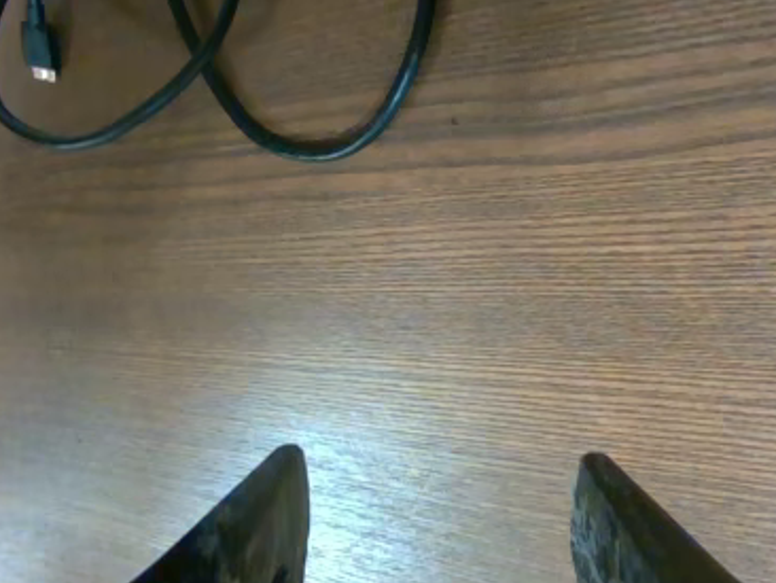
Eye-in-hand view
Camera-to-small plug @ 39,39 range?
a. 0.17 m
b. 0.31 m
Answer: b
In image terms, is the small plug @ 39,39 left of the end effector?
a. Yes
b. No
Answer: a
In its own camera frame, must the tool tip rise or drop to point straight at the small plug @ 39,39?
a. up
b. down
Answer: a
